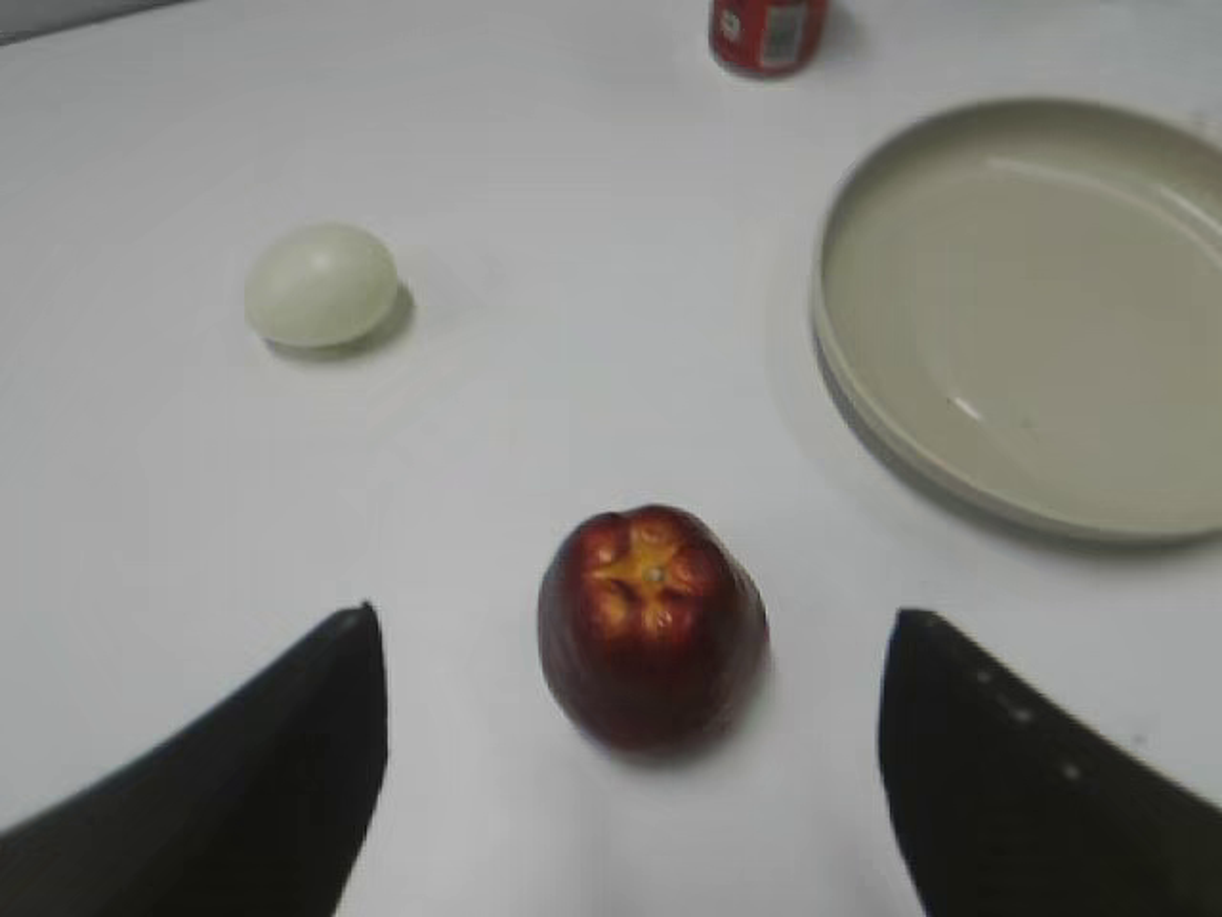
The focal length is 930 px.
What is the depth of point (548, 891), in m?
0.282
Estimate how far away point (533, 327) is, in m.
0.371
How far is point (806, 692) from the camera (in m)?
0.307
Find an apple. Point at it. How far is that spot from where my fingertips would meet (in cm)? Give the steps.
Where the fingertips would meet: pixel (633, 685), depth ≈ 12.0 cm
Apple: pixel (650, 623), depth ≈ 24.7 cm
Forward = object depth - fingertip depth = 24.7 - 12.0 = 12.7 cm
Right of the fingertips ≈ 0.7 cm
Down from the fingertips ≈ 1.8 cm
Straight-line distance = √(forward² + right² + down²) = √(12.7² + 0.7² + 1.8²) = 12.8 cm
